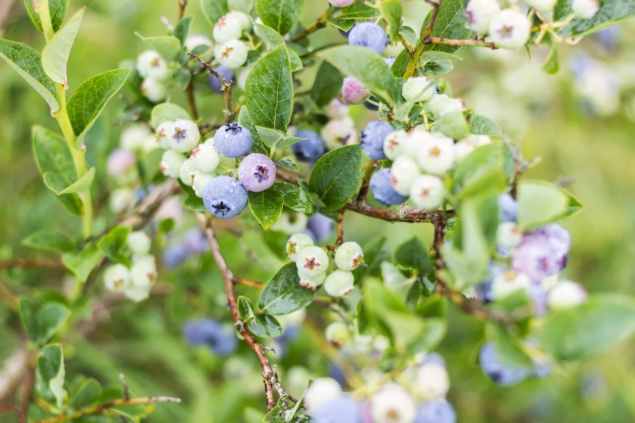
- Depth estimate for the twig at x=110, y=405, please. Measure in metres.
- 0.388 m
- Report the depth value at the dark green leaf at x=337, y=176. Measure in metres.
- 0.344 m
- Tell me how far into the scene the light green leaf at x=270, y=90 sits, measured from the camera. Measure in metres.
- 0.328 m
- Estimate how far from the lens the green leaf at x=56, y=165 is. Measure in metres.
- 0.395 m
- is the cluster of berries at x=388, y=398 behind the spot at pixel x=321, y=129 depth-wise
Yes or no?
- no
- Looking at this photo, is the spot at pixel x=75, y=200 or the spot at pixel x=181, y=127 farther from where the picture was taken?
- the spot at pixel x=75, y=200
